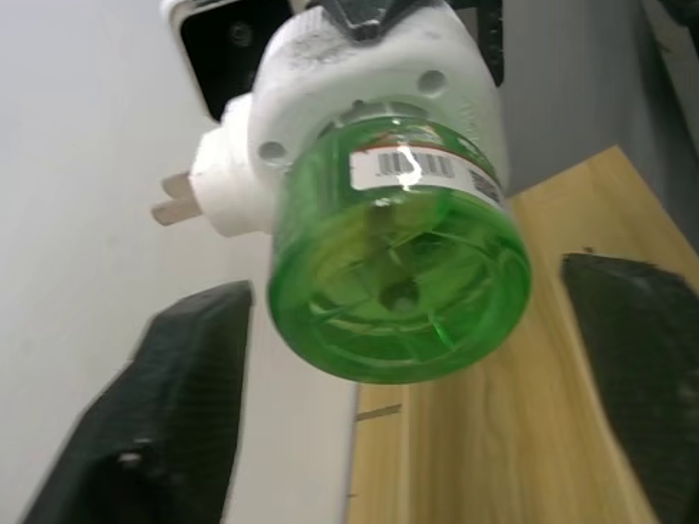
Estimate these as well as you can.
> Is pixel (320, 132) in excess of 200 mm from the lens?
no
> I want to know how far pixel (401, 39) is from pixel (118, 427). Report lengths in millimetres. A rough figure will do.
Close to 91 mm.
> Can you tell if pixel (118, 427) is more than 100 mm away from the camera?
no
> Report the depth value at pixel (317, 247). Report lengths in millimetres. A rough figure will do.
Estimated at 96 mm.
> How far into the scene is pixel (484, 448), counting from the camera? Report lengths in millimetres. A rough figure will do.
390 mm or so.
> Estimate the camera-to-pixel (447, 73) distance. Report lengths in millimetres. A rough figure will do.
Approximately 118 mm.
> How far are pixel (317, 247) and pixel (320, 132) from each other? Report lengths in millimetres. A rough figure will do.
About 35 mm, straight-line.
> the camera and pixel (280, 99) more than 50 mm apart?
yes
